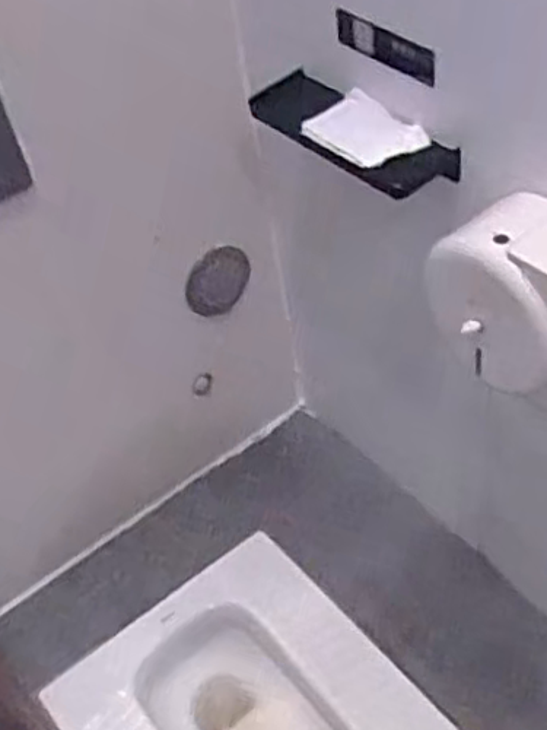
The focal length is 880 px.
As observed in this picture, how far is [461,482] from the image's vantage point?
129.9cm

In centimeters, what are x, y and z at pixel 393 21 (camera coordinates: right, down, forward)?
(11.6, -32.6, 84.7)

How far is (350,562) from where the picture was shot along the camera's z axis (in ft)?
4.410

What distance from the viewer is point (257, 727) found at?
127.2 cm

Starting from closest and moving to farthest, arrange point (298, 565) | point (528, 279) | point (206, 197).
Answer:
point (528, 279)
point (206, 197)
point (298, 565)

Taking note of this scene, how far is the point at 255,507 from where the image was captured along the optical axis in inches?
56.66

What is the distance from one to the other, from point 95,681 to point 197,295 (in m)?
0.573

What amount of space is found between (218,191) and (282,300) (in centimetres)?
20.3

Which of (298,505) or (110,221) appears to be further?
(298,505)

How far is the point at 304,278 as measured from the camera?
1.283m

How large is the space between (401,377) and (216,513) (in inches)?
15.00

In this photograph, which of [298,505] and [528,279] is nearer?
[528,279]

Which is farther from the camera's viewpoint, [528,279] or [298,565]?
[298,565]

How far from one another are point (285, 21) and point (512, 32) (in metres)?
0.280

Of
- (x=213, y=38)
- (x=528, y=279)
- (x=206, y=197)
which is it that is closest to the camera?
(x=528, y=279)

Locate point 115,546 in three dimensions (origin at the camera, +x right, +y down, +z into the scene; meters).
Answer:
(-0.242, 0.285, 1.389)

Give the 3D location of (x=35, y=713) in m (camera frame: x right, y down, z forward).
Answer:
(-0.321, 0.476, 1.217)

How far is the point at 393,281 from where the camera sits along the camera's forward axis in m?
1.245

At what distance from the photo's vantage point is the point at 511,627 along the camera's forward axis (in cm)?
124.5

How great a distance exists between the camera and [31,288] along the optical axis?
131.2cm

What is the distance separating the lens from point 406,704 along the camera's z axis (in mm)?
1180

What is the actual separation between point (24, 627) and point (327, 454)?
53.0 cm

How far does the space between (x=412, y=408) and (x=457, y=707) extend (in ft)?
1.416
